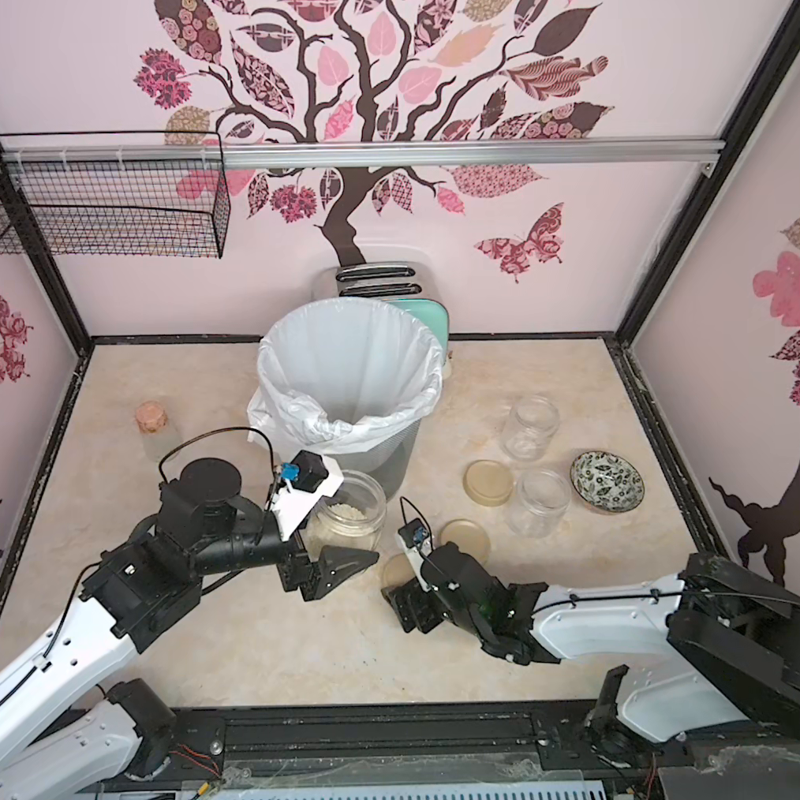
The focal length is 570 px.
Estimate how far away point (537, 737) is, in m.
0.753
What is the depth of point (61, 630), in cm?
47.5
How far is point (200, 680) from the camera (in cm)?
81.3
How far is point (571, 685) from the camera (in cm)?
81.2
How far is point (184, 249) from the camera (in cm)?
88.9
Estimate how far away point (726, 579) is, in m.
0.482
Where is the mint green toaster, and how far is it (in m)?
(412, 287), 1.076 m
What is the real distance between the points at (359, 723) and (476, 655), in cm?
19.4
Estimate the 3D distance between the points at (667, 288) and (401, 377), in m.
0.635
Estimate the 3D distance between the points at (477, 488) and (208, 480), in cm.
58.9
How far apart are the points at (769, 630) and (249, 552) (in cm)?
45.9
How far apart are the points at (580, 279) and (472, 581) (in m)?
0.794
